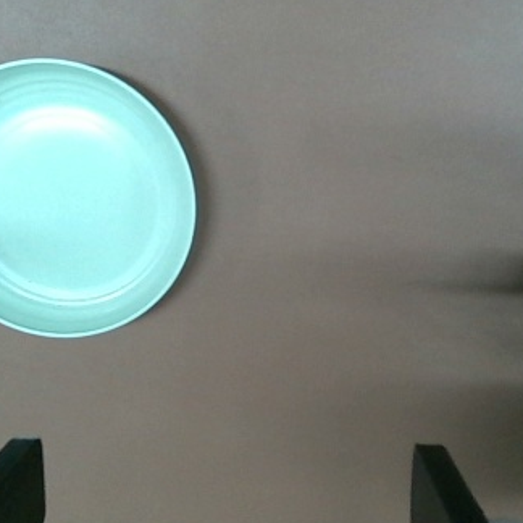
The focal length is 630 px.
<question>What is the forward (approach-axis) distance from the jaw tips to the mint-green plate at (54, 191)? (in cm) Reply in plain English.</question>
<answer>For the fingertips to be even with the mint-green plate at (54, 191), the arm must advance 29.8 cm.</answer>
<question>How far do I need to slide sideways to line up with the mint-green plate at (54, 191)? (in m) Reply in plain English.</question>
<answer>To be in line with the mint-green plate at (54, 191), the fingertips should slide 0.146 m left.</answer>
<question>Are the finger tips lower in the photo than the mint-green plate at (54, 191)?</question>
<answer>Yes.</answer>
